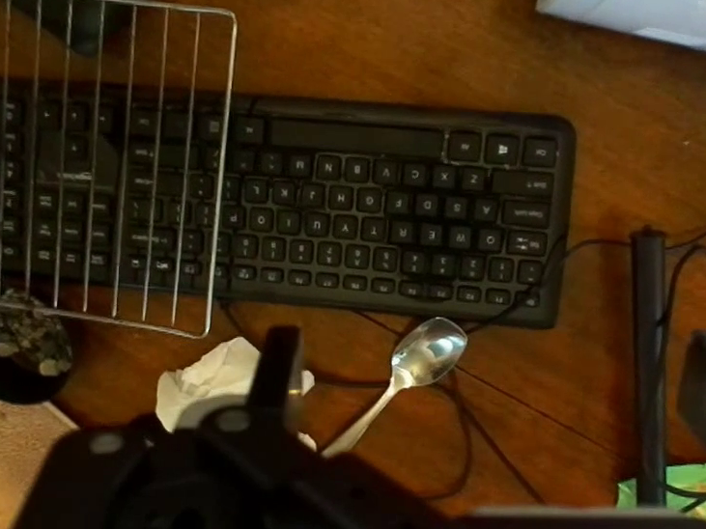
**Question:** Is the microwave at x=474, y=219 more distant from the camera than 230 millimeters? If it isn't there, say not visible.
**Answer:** not visible

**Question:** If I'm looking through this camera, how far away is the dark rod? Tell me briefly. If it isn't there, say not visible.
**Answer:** In this image, the depth of the dark rod is roughly 429 millimeters.

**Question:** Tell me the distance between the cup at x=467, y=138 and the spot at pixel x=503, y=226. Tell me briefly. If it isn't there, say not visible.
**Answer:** not visible

